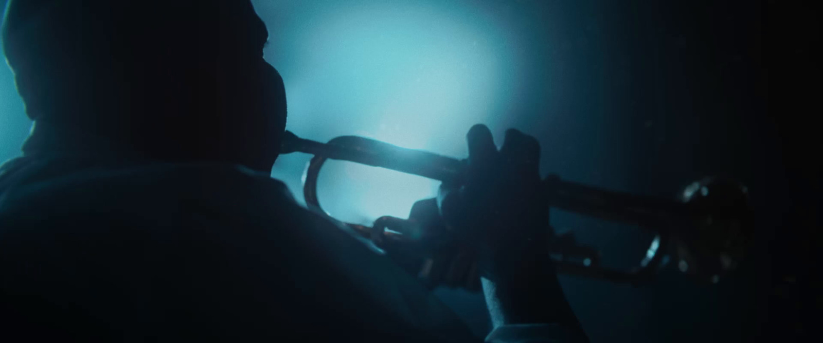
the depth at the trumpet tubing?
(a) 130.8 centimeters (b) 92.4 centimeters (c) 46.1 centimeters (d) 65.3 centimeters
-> c
